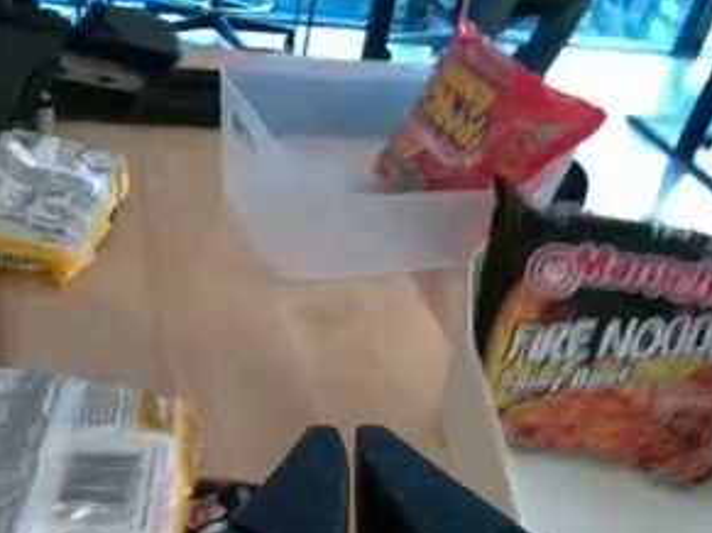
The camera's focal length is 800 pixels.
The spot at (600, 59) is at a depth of 412 cm.
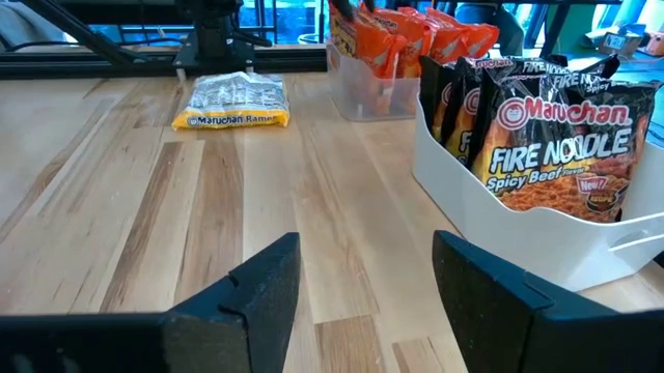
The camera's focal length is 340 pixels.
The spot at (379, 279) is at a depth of 24 cm.
